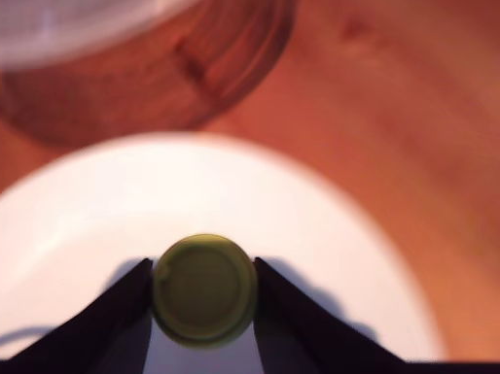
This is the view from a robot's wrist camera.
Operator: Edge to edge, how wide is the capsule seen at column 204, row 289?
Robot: 0.03 m
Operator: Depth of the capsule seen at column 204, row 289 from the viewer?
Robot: 0.12 m
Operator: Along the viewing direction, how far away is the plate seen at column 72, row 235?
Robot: 0.19 m
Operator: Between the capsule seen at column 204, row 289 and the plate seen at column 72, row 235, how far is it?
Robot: 0.09 m
